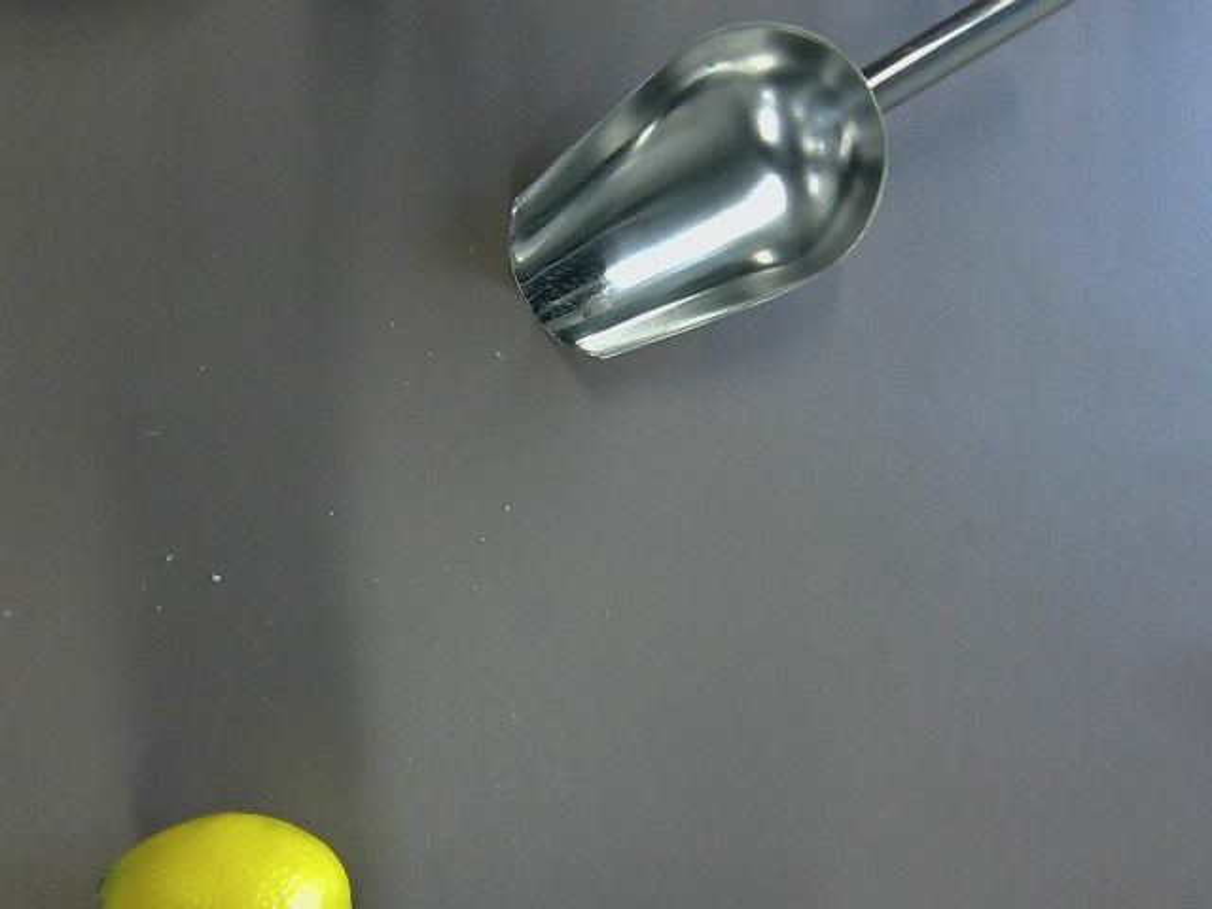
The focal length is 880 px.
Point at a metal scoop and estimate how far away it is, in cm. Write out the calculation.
Location: (701, 178)
Edge pixels: (704, 38), (862, 234)
Size in pixels = √((862 - 704)² + (234 - 38)²) = 252 px
Real size ≈ 9.3 cm
Distance = focal length × real size / size in pixels = 880 × 9.3 / 252 = 32.5 cm
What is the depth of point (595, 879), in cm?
37.1
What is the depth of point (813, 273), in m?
0.339
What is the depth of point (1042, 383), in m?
0.381
